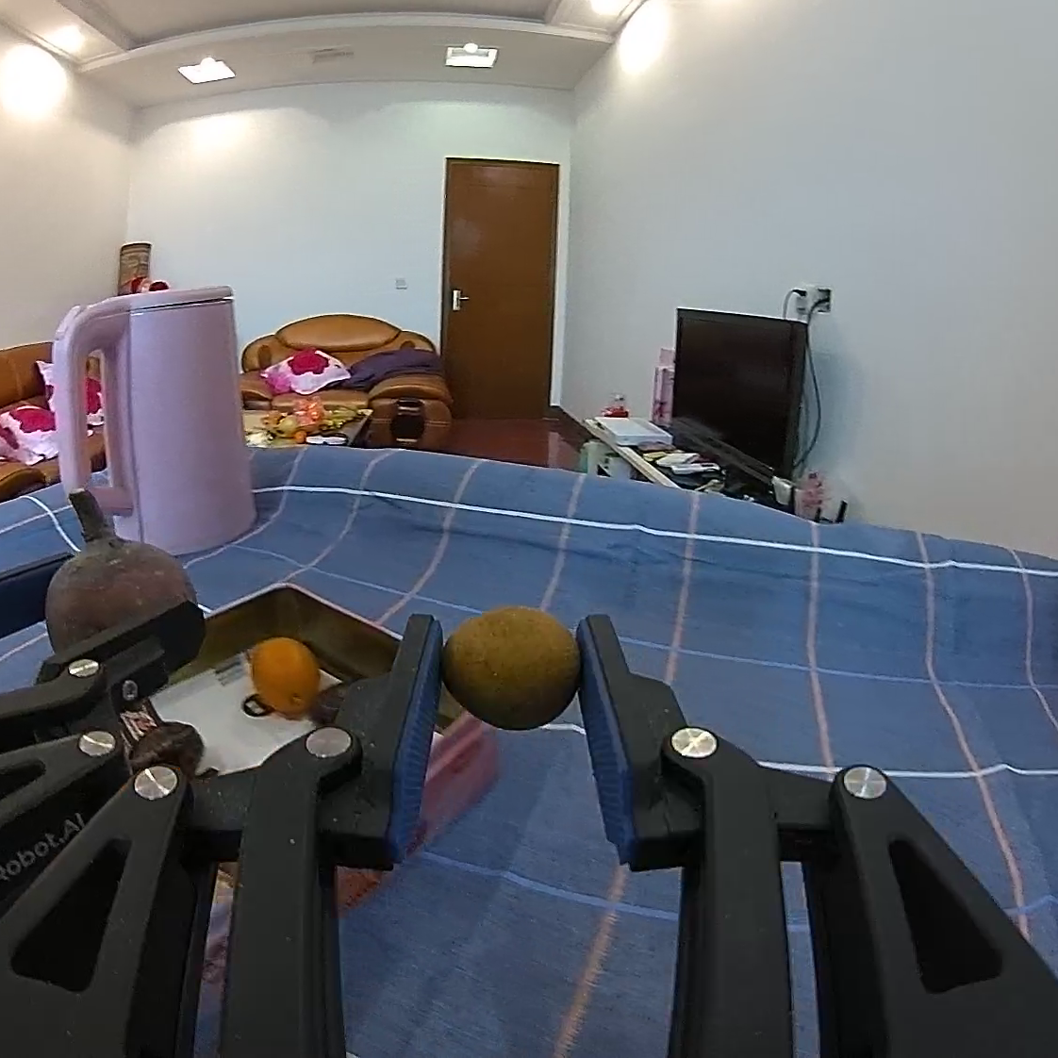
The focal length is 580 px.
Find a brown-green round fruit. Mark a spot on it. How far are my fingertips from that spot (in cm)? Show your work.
Where the fingertips would meet: at (508, 641), depth: about 12.9 cm
Brown-green round fruit: at (509, 664), depth: about 10.5 cm
Ahead = object depth - fingertip depth = 10.5 - 12.9 = -2.4 cm
Right of the fingertips: about 0.0 cm
Down from the fingertips: about -0.2 cm
Straight-line distance = sqrt(ahead^2 + right^2 + down^2) = sqrt((-2.4)^2 + 0.0^2 + (-0.2)^2) = 2.4 cm
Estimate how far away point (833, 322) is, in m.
1.419
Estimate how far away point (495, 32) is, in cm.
290.2
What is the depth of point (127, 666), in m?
0.107
